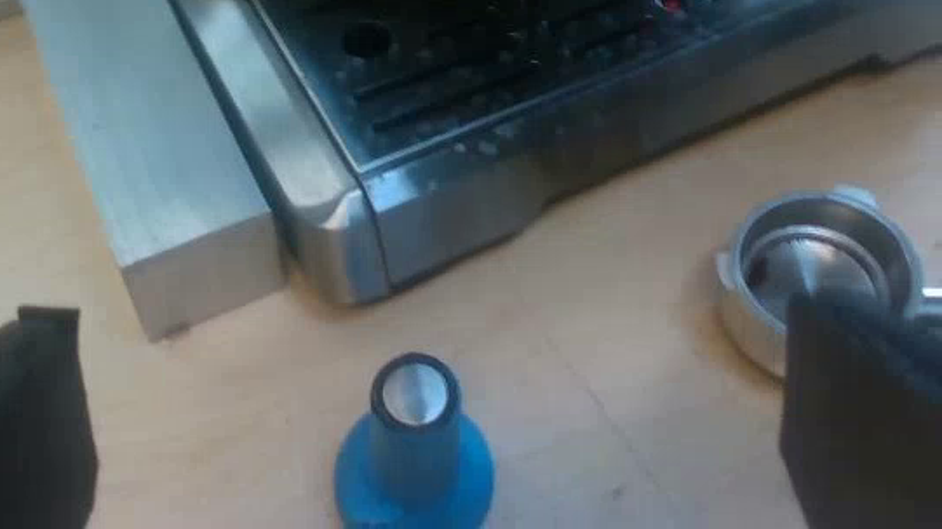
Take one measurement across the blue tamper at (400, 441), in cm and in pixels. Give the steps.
Actual size: about 4.5 cm
Edges: (343, 441), (486, 441)
Apparent size = 486 - 343 = 143 px
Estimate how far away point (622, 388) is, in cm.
35.8
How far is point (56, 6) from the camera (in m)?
0.404
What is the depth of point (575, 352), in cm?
36.7
